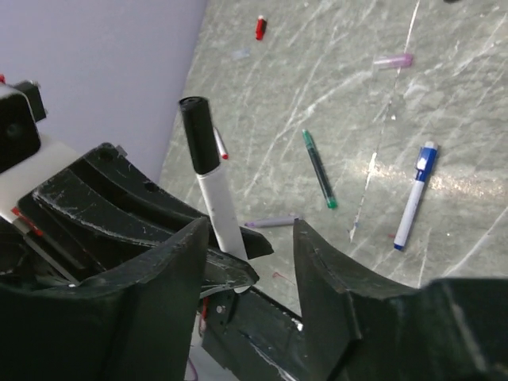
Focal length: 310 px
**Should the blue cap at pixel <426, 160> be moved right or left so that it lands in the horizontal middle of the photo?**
left

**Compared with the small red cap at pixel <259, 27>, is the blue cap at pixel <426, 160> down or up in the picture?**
down

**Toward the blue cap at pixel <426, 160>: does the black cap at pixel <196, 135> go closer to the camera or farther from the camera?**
farther

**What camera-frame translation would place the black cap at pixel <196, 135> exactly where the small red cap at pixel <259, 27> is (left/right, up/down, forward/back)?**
right 2.5 cm, then up 25.6 cm, then forward 40.7 cm

